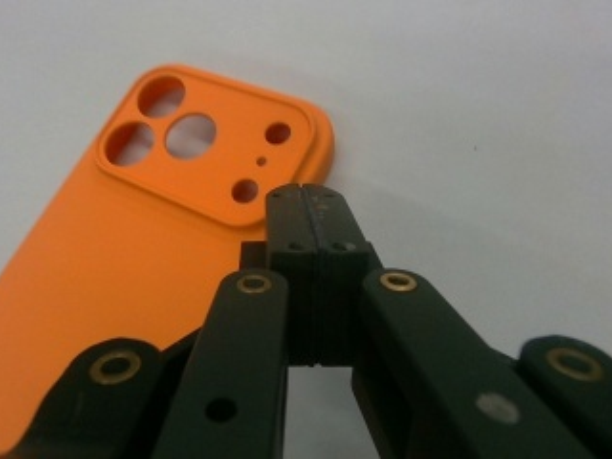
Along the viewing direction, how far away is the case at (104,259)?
4.6 in.
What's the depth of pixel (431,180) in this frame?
4.9 in.
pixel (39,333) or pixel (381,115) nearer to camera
Pixel (39,333).
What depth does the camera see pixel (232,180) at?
4.9 in.
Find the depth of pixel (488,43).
5.6 in.
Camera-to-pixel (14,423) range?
3.9 in.
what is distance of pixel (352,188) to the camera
5.0 in.
